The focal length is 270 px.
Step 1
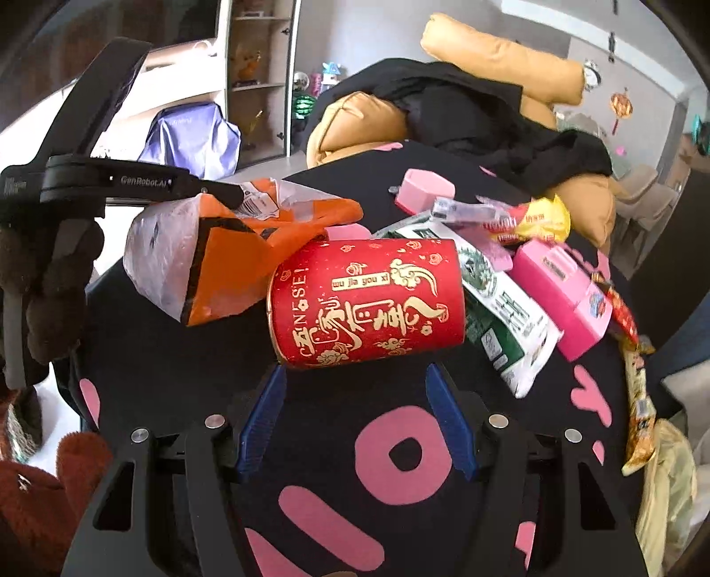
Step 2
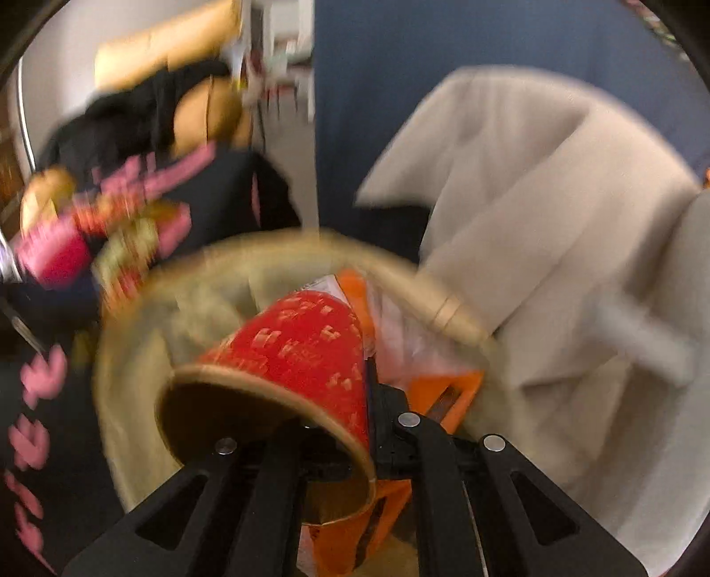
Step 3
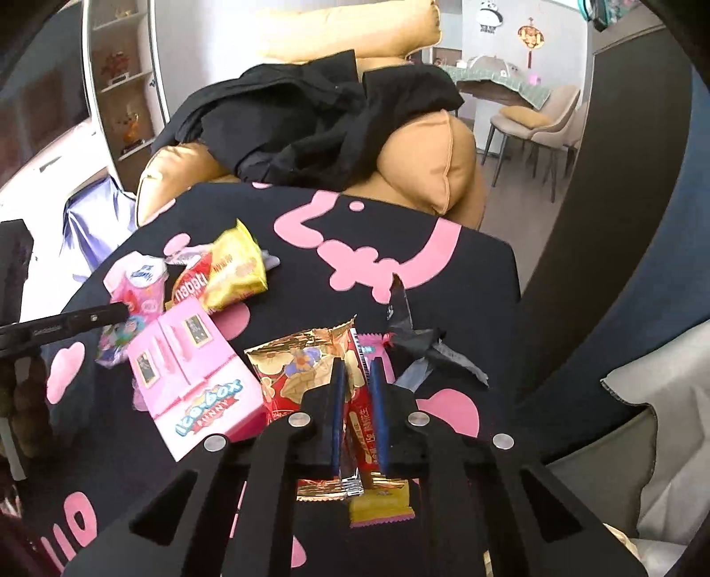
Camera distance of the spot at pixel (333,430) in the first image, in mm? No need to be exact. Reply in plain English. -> Close to 134 mm.
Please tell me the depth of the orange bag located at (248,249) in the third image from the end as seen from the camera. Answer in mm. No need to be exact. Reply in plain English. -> 108 mm.
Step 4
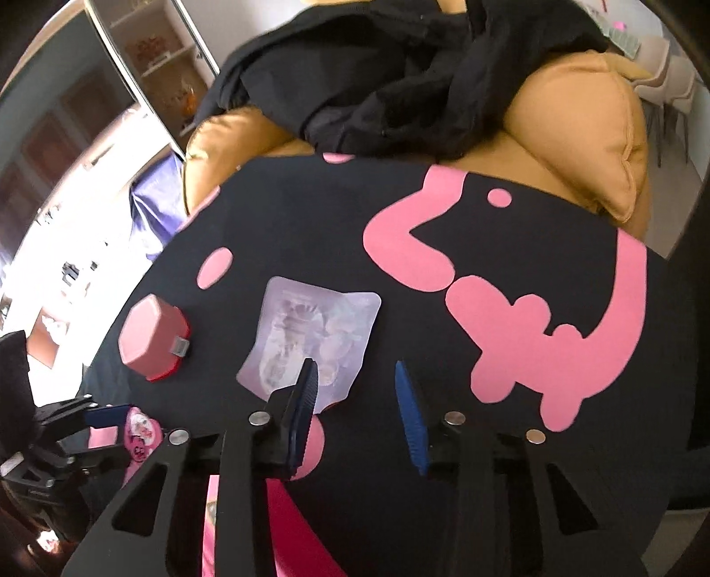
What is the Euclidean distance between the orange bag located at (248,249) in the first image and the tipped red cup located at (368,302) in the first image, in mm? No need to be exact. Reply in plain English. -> They're about 56 mm apart.
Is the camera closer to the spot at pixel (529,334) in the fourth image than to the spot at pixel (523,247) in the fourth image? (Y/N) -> Y
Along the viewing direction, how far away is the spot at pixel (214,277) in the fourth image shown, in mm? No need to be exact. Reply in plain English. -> About 217 mm from the camera.
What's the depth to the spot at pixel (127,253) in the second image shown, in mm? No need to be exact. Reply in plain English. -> 169 mm or so.
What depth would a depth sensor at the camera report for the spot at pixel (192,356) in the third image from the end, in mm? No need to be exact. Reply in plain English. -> 131 mm from the camera.
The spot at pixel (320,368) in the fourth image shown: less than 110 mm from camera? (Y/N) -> N
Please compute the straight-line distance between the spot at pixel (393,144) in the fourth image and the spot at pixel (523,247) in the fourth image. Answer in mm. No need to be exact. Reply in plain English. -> My estimate is 161 mm.
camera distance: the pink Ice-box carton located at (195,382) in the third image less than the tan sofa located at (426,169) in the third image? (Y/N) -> Y
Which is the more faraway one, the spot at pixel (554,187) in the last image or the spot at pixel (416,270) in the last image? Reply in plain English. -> The spot at pixel (554,187) in the last image is deeper.
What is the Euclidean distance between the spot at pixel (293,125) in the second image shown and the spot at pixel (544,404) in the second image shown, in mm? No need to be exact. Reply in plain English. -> About 2818 mm.
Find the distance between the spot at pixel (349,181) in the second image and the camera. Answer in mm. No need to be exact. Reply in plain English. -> Roughly 355 mm from the viewpoint.
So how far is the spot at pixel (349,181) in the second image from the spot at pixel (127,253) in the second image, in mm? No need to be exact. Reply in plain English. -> Somewhere around 289 mm.
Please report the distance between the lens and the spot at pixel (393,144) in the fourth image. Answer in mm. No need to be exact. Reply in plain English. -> Around 238 mm.
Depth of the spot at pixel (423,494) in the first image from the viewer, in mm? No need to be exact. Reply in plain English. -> I'd estimate 117 mm.
